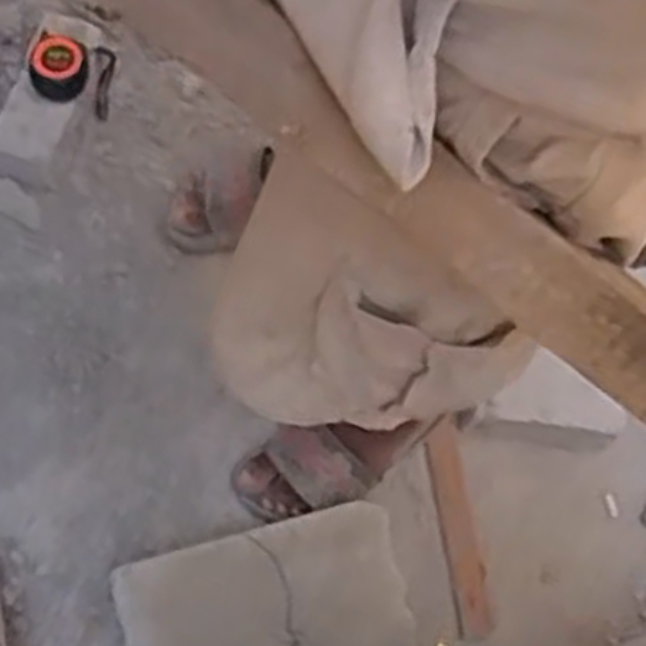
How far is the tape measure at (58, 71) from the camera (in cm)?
136.3
